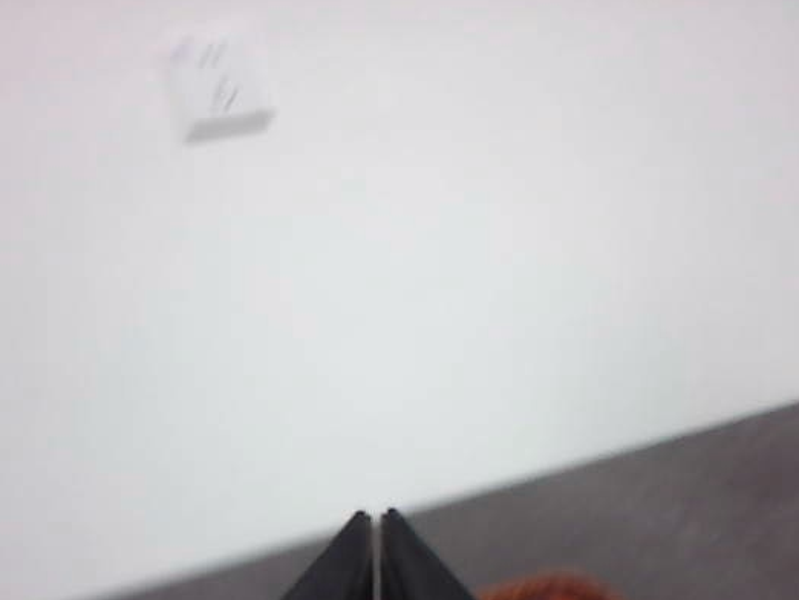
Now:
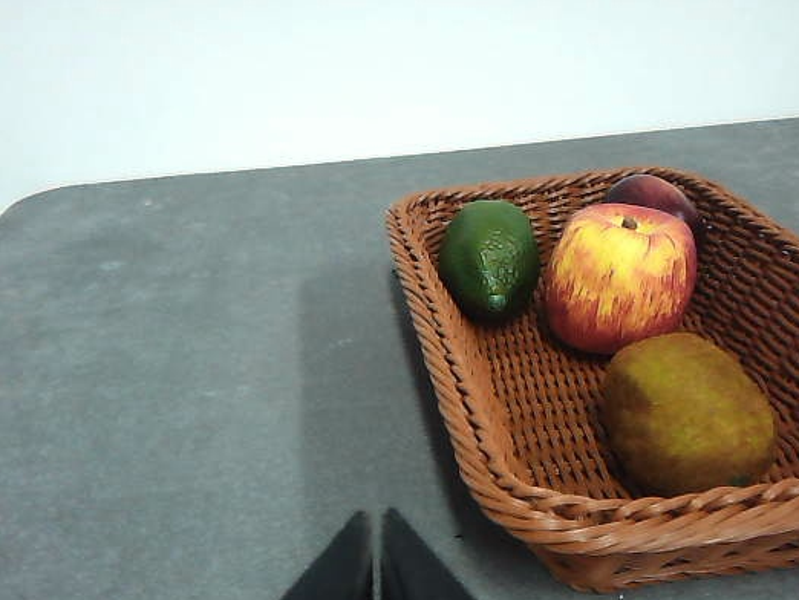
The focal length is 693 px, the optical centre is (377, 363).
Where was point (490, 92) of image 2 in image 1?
[404, 469]
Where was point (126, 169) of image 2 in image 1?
[82, 596]
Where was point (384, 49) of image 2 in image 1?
[309, 454]
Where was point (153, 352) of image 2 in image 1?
out of view
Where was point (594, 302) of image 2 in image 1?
out of view
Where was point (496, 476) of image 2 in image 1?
out of view
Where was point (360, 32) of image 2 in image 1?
[286, 445]
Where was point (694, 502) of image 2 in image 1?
out of view
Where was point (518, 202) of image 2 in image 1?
out of view
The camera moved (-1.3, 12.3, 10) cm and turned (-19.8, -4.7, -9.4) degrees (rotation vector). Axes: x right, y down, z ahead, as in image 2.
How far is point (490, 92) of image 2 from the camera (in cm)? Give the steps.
Same point in image 1: (404, 469)
Lens distortion: small
Without the rotation = (404, 469) rotated by (19.8, 4.7, 9.4) degrees = (464, 236)
Shift in y = 236 - 92 = 144 px
Pixels from centre = 236 - 363 = -127 px
Depth = (focal length * move down - pixels from centre * move ahead) / shift = (693 * 12.3 - (-127) * 10) / 144 = (8523.9 - (-1270)) / 144 = 9793.9 / 144 = 68.0 cm
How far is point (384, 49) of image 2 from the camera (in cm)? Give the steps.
Same point in image 1: (309, 454)
Lens distortion: small
Without the rotation = (309, 454) rotated by (19.8, 4.7, 9.4) degrees = (372, 205)
Shift in y = 205 - 49 = 156 px
Pixels from centre = 205 - 363 = -158 px
Depth = (focal length * move down - pixels from centre * move ahead) / shift = (693 * 12.3 - (-158) * 10) / 156 = (8523.9 - (-1580)) / 156 = 10103.9 / 156 = 64.8 cm
